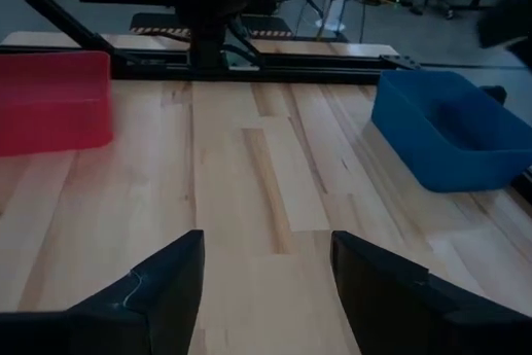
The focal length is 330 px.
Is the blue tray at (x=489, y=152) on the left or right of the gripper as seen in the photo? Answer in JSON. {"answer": "right"}
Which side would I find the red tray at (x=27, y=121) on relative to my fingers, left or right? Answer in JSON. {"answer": "left"}
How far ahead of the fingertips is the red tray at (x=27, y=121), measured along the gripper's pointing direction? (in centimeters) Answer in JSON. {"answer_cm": 25.3}
